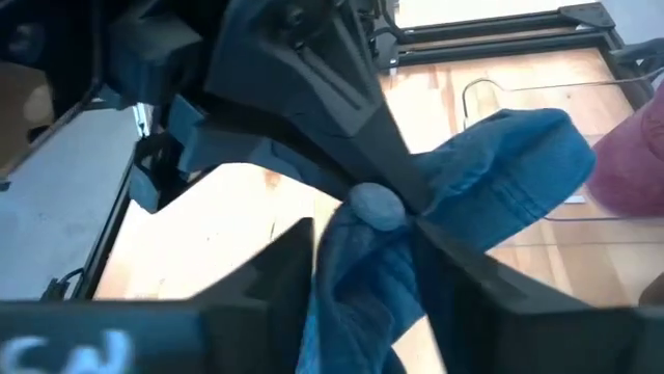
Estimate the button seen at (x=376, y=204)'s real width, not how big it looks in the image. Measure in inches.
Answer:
0.5 inches
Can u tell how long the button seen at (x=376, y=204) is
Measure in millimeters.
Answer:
18 millimeters
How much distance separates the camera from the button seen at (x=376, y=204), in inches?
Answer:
3.9 inches
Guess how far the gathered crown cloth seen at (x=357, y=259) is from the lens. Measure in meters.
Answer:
0.100 meters
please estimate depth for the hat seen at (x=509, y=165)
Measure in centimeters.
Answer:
11.3 centimeters
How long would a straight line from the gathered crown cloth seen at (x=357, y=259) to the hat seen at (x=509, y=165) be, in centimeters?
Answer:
6.1 centimeters
